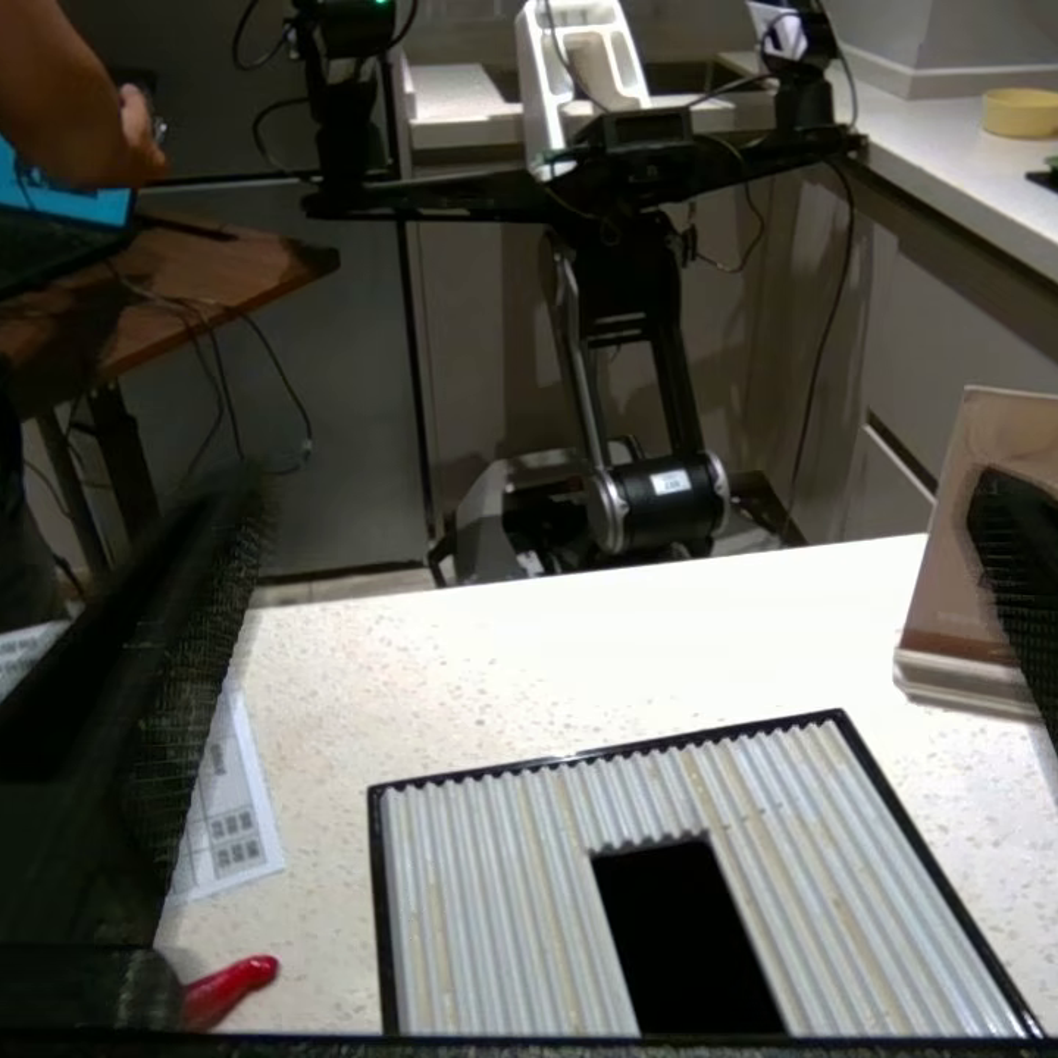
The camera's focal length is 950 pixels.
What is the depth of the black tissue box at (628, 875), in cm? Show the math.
Physical span ≈ 13.2 cm
Opposite edges: (373, 875), (941, 875)
Apparent span = 941 - 373 = 568 px
Distance from the camera = focal length × physical span / apparent span = 950 × 13.2 / 568 = 22.1 cm
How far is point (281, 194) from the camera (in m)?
1.579
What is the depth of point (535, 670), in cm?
48.2
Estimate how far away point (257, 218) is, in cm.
158.9
